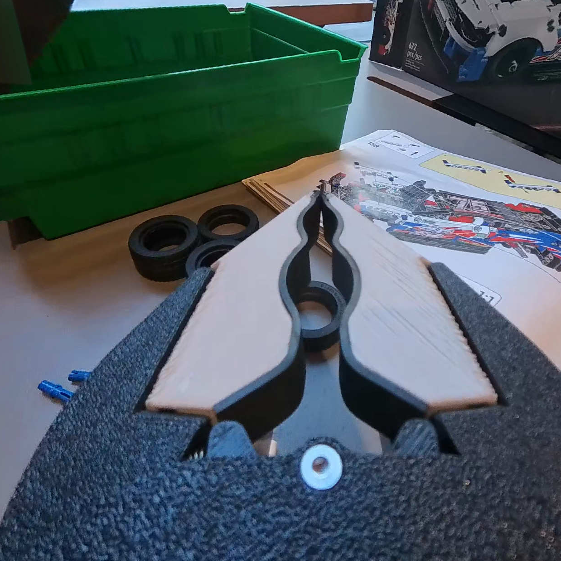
> From where the camera is, is the spot at x=278, y=220 the more distant one compared to the spot at x=523, y=415?
yes
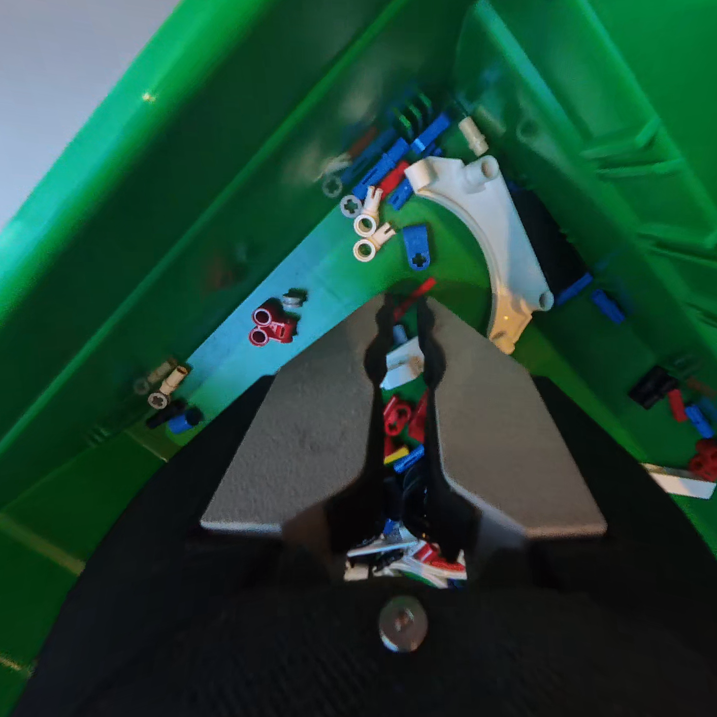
> From where the camera is, is the spot at x=275, y=310 the more distant one compared to the spot at x=371, y=153?
yes
